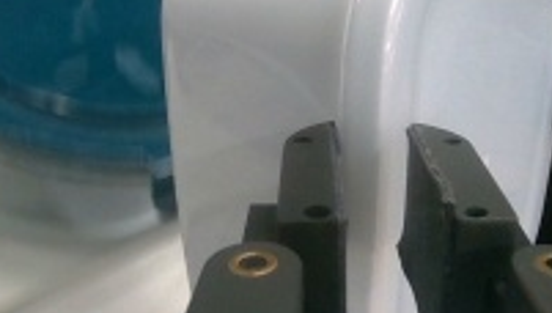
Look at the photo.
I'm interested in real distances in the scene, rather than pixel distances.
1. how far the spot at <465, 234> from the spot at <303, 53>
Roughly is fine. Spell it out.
Six centimetres
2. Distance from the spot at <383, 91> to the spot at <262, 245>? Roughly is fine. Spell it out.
Five centimetres
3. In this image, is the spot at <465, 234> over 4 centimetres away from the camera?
Yes
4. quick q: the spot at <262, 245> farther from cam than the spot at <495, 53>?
No
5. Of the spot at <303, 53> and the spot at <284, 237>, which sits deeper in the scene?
The spot at <303, 53>
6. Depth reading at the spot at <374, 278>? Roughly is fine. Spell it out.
Twelve centimetres
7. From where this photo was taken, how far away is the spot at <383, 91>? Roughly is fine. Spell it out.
Twelve centimetres
